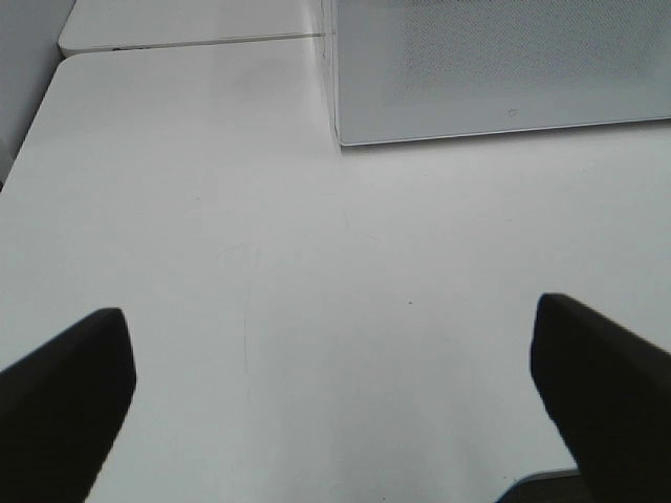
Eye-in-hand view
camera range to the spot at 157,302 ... 44.4 cm
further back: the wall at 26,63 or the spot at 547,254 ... the wall at 26,63
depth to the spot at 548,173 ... 52.6 cm
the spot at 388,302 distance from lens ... 43.4 cm
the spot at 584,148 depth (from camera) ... 54.8 cm
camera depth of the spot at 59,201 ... 53.2 cm
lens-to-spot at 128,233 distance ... 49.9 cm
